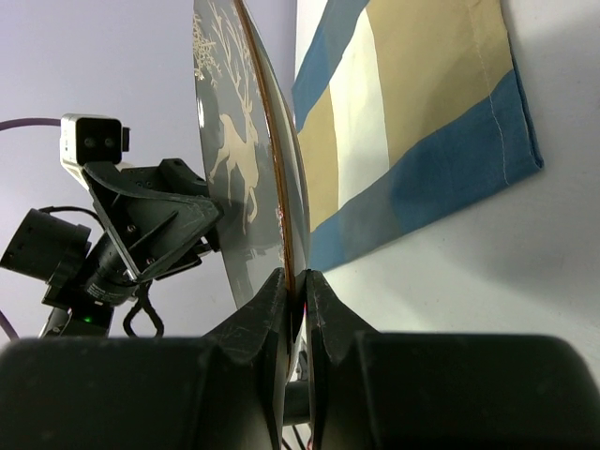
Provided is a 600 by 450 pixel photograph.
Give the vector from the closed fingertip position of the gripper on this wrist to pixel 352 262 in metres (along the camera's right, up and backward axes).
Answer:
(0.069, -0.027, -0.304)

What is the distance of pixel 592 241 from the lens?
177 mm

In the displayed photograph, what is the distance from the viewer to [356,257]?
436 mm

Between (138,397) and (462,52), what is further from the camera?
(462,52)

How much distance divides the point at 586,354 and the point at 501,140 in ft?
0.415

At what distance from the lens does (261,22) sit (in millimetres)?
729

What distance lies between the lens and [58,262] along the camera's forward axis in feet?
1.035

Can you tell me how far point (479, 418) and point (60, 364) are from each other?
3.6cm

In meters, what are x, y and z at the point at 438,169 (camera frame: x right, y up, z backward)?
(0.109, 0.042, -0.284)

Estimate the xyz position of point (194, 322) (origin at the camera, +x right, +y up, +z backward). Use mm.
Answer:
(-223, -215, -805)

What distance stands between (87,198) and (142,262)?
524mm

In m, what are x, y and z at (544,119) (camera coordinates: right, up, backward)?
(0.137, 0.057, -0.202)

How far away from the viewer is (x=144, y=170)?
12.90 inches

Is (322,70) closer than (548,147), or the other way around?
(548,147)

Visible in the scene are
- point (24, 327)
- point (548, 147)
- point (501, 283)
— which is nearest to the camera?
point (548, 147)

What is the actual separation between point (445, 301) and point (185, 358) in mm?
280

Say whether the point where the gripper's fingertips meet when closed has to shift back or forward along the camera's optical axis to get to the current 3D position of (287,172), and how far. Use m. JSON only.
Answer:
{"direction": "back", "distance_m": 0.019}

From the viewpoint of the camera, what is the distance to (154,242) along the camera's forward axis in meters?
0.270

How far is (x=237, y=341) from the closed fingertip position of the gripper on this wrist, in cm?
7.5

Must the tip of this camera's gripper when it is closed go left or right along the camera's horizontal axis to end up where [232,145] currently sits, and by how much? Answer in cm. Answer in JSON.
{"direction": "left", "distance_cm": 3.8}

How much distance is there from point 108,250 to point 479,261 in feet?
0.968

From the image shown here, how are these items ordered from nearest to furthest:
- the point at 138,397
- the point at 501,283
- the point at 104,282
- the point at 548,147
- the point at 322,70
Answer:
the point at 138,397, the point at 548,147, the point at 501,283, the point at 104,282, the point at 322,70

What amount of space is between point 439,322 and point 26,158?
732mm

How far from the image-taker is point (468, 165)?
25.5 cm

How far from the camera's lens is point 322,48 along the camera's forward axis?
0.554 meters

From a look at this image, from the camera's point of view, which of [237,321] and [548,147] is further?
[548,147]

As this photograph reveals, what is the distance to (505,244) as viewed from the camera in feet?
0.747
